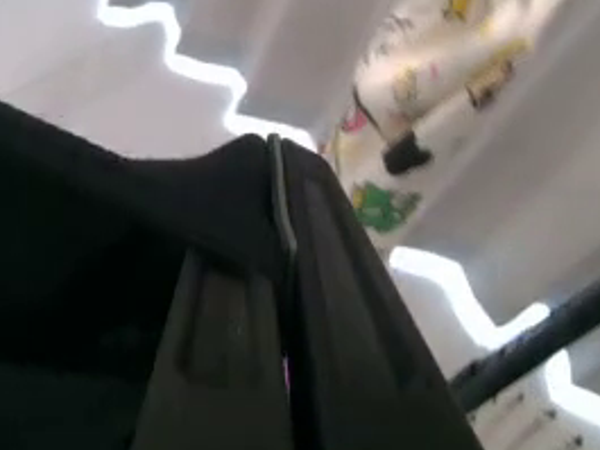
Say how far the point at [521, 215] is from the point at [229, 123].
[a] 0.89m
[b] 0.34m
[c] 0.55m
[d] 1.45m
c
Straight-line distance, the point at [540, 125] to the point at [166, 141]?
[a] 0.16m
[b] 0.63m
[c] 0.25m
[d] 0.40m
b
How far apart, point to point, are the point at [152, 78] and the point at [478, 220]?
[a] 0.66m
[b] 1.21m
a
Is the point at [540, 125] nearer than 0.6m to the camera or not?
[a] No
[b] Yes
a
What depth would a depth sensor at the camera report for the point at [521, 215]?
[a] 1.86m
[b] 1.25m
b
What's the camera depth reading for the point at [166, 141]?
[a] 2.01m
[b] 1.34m
b
From where this photo was taken, how far away is the point at [478, 220]?
[a] 1.30m
[b] 2.24m
a
Range to the point at [152, 78]?
[a] 2.38m
[b] 1.41m
b
